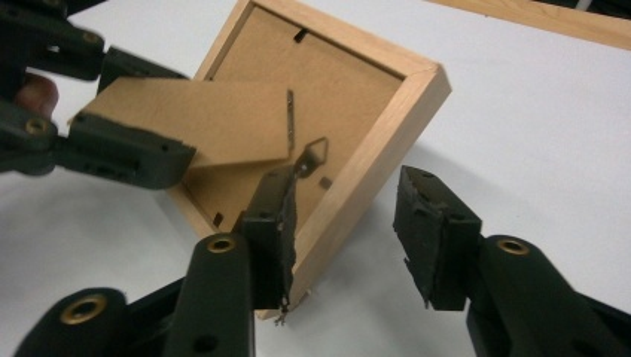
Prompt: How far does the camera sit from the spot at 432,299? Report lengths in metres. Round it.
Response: roughly 0.08m

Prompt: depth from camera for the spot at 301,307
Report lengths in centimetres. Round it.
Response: roughly 15cm

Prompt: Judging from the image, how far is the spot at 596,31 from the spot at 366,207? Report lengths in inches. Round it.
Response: roughly 13in

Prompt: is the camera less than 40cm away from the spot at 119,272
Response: yes

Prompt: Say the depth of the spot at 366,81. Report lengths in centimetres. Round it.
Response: roughly 13cm

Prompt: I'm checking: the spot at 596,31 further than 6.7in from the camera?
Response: yes

